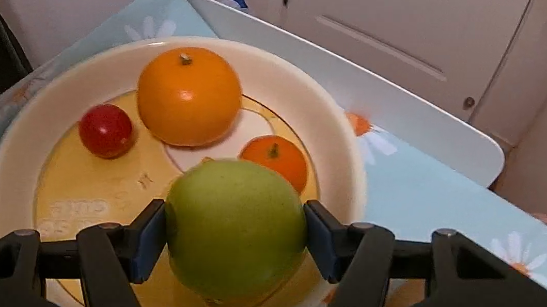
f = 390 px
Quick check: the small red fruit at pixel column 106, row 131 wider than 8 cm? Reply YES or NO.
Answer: NO
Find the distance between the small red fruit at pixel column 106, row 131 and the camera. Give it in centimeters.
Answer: 20.9 cm
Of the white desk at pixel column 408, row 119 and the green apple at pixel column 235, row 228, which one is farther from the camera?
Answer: the white desk
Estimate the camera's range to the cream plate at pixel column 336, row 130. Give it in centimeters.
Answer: 20.4 cm
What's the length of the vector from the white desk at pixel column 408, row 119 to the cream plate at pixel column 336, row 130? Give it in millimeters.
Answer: 56 mm
